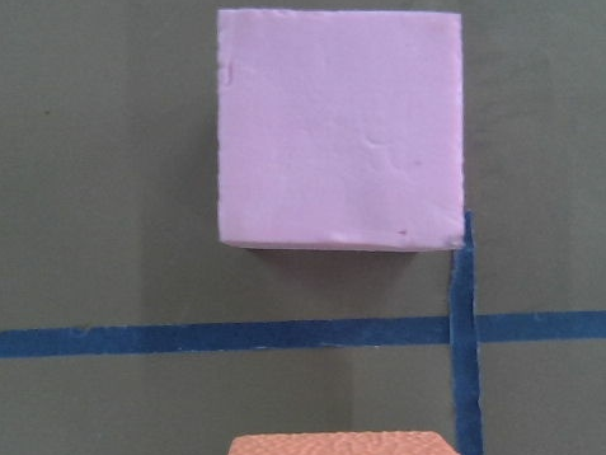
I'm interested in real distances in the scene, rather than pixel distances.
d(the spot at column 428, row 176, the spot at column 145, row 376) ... 12.2 cm.
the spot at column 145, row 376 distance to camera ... 20.4 cm.
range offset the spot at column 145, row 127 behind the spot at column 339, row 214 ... 6.4 cm.
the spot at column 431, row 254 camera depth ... 20.7 cm.
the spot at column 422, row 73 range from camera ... 14.8 cm.
